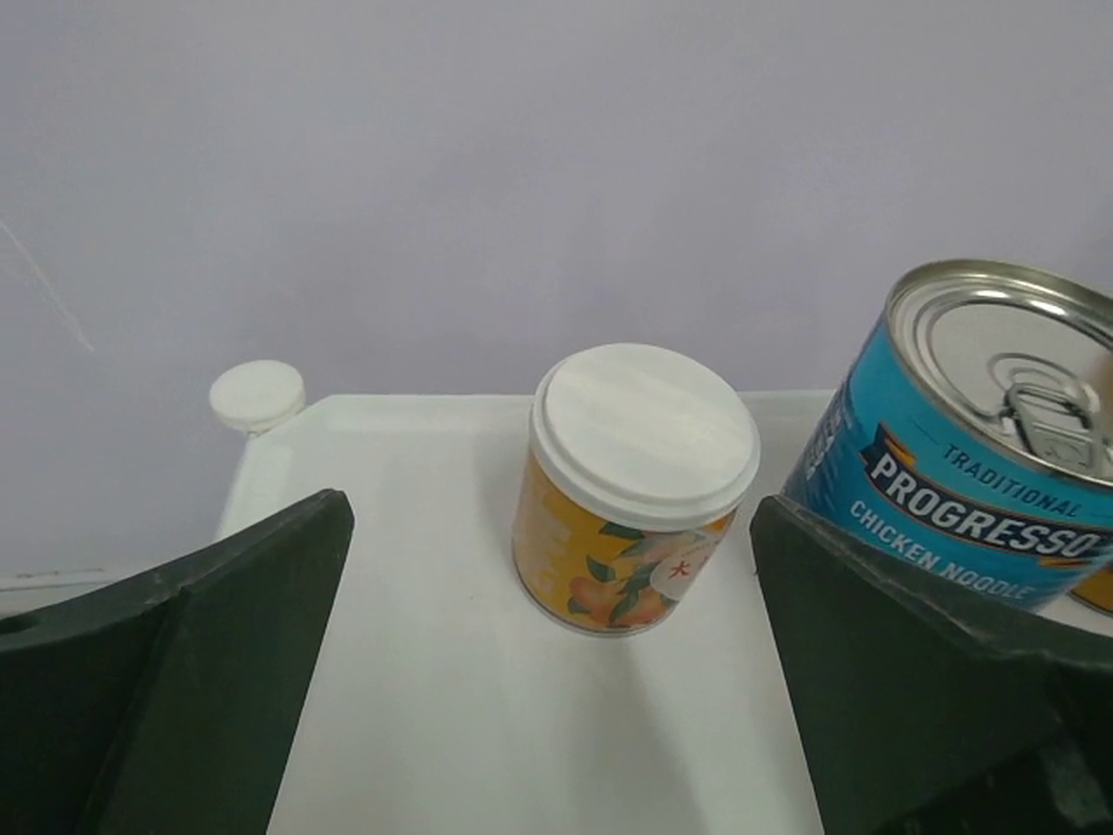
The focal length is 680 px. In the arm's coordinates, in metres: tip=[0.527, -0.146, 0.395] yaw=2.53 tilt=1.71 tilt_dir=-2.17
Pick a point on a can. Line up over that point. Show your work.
Can: at (644, 453)
Where the gripper would land: (517, 689)
Error right in the picture ≈ 0.028 m
Error up in the picture ≈ 0.033 m
Picture right, in the arm's axes = (cos(yaw), sin(yaw)) = (cos(2.53), sin(2.53)) = (-0.819, 0.574)
Picture up, in the arm's axes = (-sin(yaw), cos(yaw)) = (-0.574, -0.819)
Move = error right × picture right + error up × picture up = 0.028 × (-0.819, 0.574) + 0.033 × (-0.574, -0.819) = (-0.042, -0.011) m
Goal = tip + move = (0.527, -0.146) + (-0.042, -0.011) = (0.485, -0.157) m
Length of the move = √((-0.042)² + (-0.011)²) = 0.043 m
Lined up already (within 0.02 m)? 0.043 ≥ 0.02, so no
